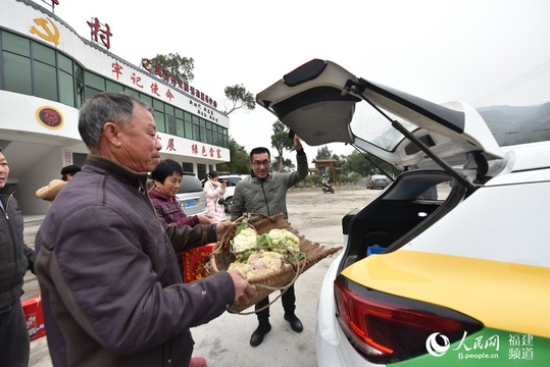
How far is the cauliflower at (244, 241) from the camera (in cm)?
167.1
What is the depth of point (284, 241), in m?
1.767
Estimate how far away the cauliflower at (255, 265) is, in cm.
145.9
